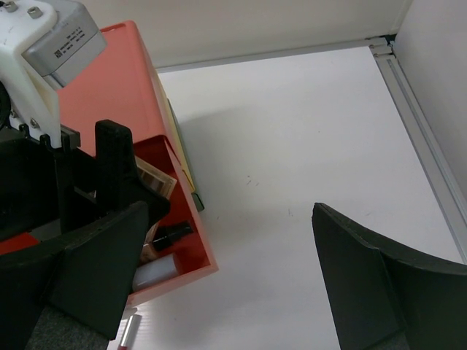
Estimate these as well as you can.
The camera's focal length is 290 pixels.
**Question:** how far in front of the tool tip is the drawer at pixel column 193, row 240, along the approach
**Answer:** approx. 59mm

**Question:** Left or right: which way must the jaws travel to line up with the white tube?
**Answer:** left

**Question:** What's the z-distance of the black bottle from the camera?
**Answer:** approx. 294mm

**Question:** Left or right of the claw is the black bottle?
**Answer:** left

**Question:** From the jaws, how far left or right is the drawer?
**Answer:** left: 44mm

